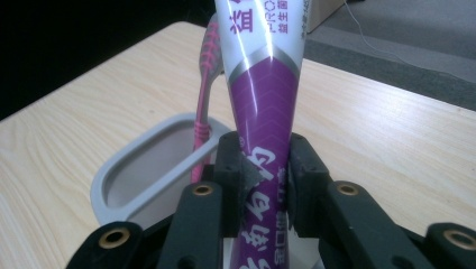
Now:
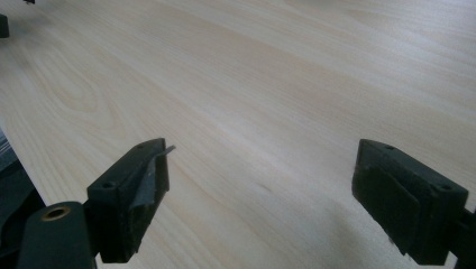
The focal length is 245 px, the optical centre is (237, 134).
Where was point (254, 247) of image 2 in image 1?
out of view
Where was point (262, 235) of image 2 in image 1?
out of view
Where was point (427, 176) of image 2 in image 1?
on the gripper
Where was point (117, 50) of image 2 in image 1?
out of view
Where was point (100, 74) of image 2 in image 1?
out of view
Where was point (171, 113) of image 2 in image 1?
out of view
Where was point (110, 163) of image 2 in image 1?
out of view
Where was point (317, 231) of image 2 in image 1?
out of view
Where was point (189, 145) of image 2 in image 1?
out of view
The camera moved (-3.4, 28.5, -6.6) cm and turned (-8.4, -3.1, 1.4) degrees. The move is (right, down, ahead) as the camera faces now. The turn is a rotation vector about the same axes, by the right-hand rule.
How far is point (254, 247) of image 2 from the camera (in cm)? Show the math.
Match in image 1: out of view, so can't triangulate
Depth by eye ~ 12.4 cm
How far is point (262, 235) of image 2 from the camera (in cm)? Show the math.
Match in image 1: out of view, so can't triangulate
Depth by eye ~ 12.6 cm
